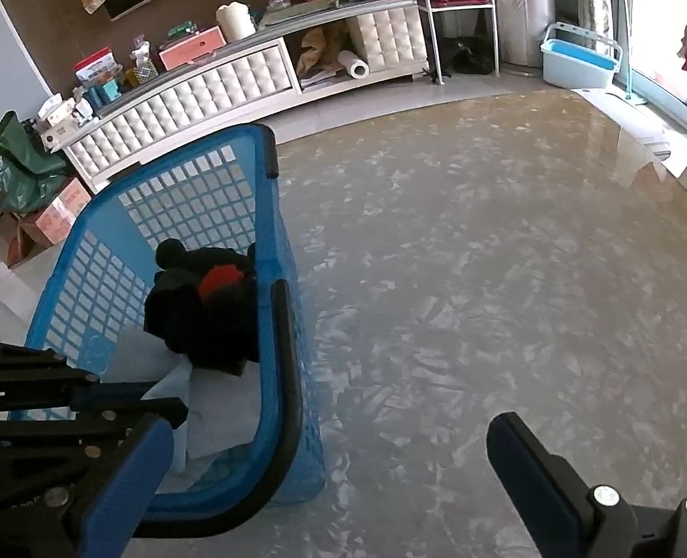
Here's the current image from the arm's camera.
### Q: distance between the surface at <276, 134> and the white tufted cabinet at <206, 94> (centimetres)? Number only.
34.5

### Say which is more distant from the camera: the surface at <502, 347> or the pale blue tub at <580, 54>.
pale blue tub at <580, 54>

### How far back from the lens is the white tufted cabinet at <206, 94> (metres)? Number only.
1.316

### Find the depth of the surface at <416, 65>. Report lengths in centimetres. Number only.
141.1

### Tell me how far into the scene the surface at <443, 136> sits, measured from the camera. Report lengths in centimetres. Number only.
42.2

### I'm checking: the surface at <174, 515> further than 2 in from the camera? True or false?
true

